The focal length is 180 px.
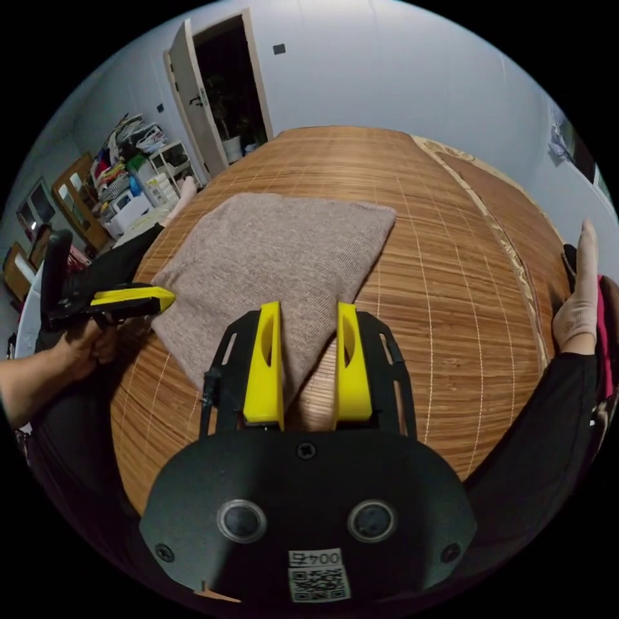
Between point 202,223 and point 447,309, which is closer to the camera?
point 447,309

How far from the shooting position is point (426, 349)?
22.6 cm

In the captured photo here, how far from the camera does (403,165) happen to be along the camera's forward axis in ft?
1.78

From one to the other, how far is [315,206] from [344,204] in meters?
0.07

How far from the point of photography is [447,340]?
0.740 feet

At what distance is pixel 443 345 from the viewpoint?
0.732 feet

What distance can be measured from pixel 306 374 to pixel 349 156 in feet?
2.86

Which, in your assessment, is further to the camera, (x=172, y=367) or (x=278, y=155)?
(x=278, y=155)

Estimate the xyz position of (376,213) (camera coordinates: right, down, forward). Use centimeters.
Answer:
(14.1, -21.9, 34.0)

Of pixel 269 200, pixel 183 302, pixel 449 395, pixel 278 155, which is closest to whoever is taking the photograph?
pixel 449 395

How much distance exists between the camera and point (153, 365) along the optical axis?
0.26 metres

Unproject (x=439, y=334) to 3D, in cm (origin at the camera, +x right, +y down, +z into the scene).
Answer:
(19.5, 3.1, 23.2)

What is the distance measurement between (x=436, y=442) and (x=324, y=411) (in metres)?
0.16

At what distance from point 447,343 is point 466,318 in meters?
0.07

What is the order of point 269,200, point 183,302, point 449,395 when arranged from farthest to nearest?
point 269,200
point 183,302
point 449,395

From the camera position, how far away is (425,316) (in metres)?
0.25

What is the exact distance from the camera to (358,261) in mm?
275

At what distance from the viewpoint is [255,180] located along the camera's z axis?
53.7 cm

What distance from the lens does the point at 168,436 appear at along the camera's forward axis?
19.8 cm

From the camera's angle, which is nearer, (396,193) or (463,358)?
(463,358)

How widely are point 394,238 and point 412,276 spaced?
10.1 cm

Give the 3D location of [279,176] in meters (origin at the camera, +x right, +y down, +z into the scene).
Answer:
(-0.112, -0.487, 0.527)

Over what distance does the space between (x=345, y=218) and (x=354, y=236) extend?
0.217ft
